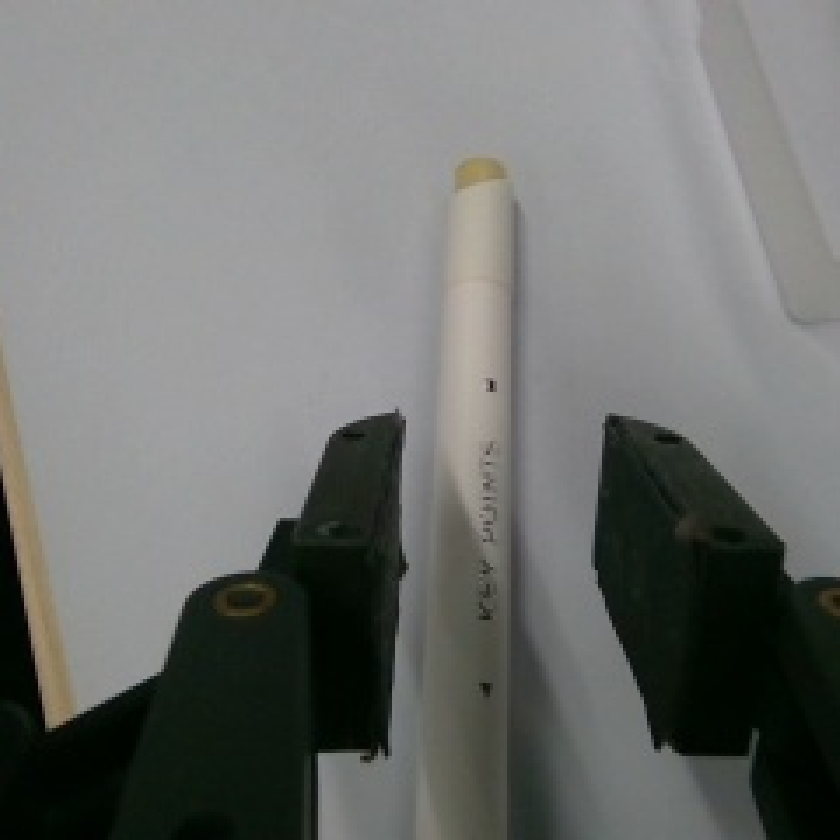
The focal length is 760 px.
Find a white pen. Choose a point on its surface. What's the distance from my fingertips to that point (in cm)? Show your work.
Where the fingertips would meet: pixel (486, 464), depth ~ 11.2 cm
White pen: pixel (467, 670), depth ~ 11.3 cm
Ahead = object depth - fingertip depth = 11.3 - 11.2 = 0.1 cm
Right of the fingertips ~ -0.3 cm
Down from the fingertips ~ 3.1 cm
Total distance = sqrt(ahead**2 + right**2 + down**2) = sqrt(0.1**2 + (-0.3)**2 + 3.1**2) = 3.1 cm
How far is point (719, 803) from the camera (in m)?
0.112
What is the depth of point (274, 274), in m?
0.152
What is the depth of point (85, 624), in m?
0.129
